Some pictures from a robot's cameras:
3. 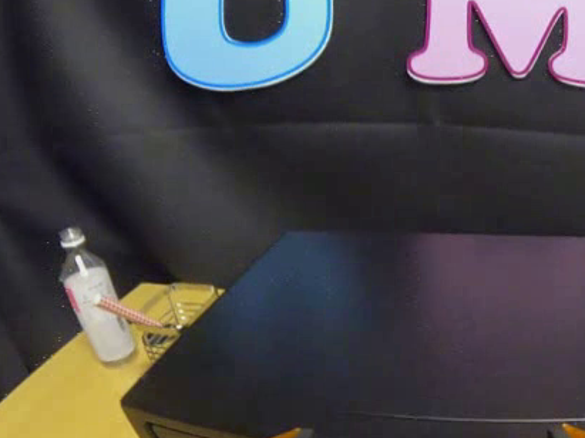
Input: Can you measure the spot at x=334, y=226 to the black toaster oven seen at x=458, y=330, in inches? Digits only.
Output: 20.6
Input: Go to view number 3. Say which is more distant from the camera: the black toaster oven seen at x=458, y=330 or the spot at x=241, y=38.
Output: spot at x=241, y=38
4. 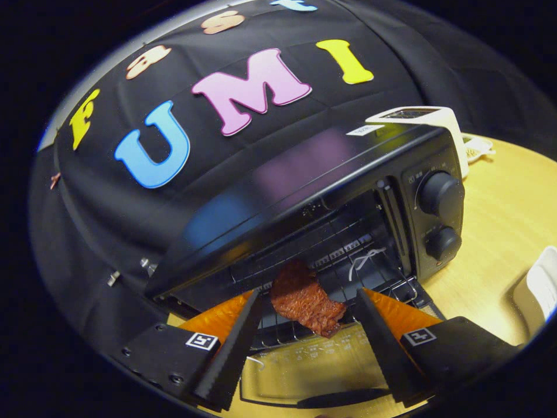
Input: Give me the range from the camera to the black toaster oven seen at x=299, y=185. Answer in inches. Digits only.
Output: 4.9
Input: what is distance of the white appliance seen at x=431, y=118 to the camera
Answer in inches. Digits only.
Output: 7.4
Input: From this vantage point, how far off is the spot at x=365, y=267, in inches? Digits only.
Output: 8.3
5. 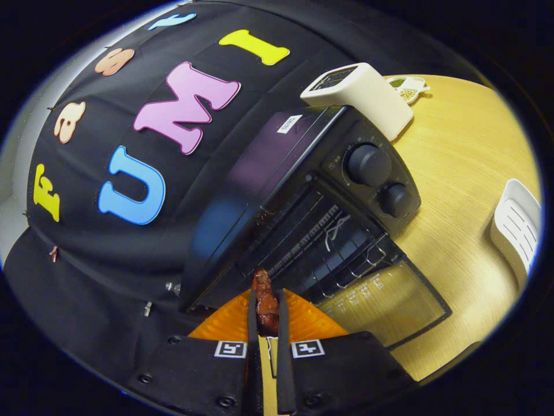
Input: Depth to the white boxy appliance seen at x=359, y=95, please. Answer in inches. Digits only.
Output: 9.1
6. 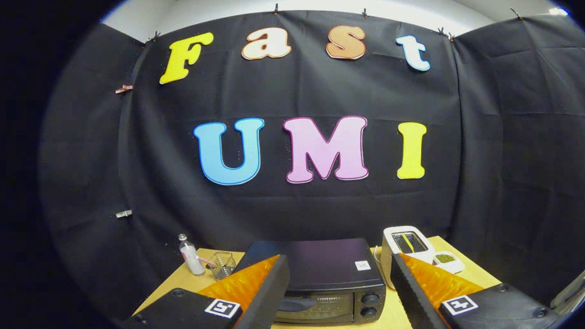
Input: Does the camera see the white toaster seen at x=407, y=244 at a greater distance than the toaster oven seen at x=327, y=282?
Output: Yes.
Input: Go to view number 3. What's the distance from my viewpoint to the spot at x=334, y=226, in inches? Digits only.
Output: 28.5
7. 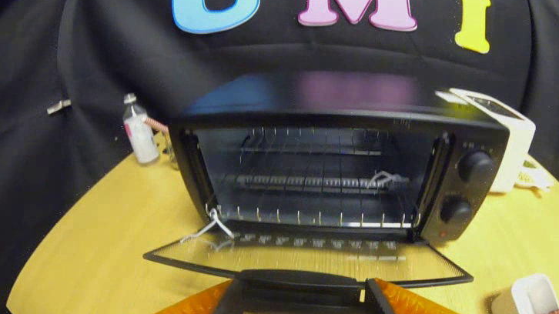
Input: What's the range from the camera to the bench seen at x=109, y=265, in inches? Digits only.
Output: 11.4
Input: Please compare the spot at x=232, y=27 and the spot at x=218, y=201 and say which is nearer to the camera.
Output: spot at x=218, y=201
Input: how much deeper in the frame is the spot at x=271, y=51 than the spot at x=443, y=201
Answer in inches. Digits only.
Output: 18.5
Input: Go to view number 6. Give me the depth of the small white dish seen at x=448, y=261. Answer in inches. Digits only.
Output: 18.0
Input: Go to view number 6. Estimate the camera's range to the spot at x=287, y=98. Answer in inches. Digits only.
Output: 35.4
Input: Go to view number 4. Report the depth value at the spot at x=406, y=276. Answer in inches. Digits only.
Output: 6.0
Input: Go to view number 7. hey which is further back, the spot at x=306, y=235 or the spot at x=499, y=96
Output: spot at x=499, y=96
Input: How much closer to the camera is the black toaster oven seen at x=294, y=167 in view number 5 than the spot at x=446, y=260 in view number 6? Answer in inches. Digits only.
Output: 13.1
